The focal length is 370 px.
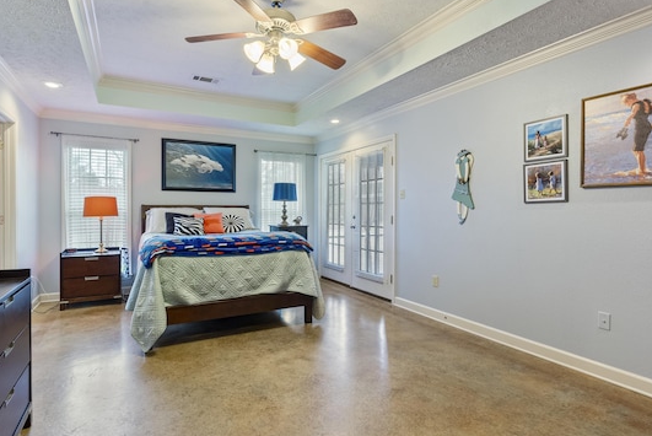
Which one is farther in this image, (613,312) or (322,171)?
(322,171)

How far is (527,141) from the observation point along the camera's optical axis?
307 centimetres

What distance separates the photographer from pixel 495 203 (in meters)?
3.36

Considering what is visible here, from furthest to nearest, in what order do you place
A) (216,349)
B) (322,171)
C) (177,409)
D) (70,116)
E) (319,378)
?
(322,171), (70,116), (216,349), (319,378), (177,409)

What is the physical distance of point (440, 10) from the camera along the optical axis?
280cm

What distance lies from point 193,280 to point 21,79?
2.53 m

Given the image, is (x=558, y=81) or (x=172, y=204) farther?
(x=172, y=204)

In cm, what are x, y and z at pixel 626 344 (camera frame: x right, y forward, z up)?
(198, 250, -83)

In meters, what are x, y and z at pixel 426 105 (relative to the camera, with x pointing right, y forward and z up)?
(1.09, 4.03, 1.23)

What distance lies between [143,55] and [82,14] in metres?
0.90

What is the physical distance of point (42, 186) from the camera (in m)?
4.35

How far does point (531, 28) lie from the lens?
2.57 metres

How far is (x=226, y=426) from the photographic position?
1.93 metres

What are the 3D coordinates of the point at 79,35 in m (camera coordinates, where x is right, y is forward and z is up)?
(-1.79, 2.56, 1.32)

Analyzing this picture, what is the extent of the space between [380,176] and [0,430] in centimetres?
414

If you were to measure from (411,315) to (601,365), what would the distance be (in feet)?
5.72

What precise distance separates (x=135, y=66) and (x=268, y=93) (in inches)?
63.0

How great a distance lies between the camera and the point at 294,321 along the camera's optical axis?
3.78 metres

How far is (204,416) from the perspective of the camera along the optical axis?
2.01 meters

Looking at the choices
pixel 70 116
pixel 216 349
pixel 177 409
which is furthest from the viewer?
pixel 70 116

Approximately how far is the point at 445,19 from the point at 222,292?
291cm

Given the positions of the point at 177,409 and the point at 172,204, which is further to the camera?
the point at 172,204

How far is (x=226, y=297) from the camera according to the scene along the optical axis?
3.28 meters
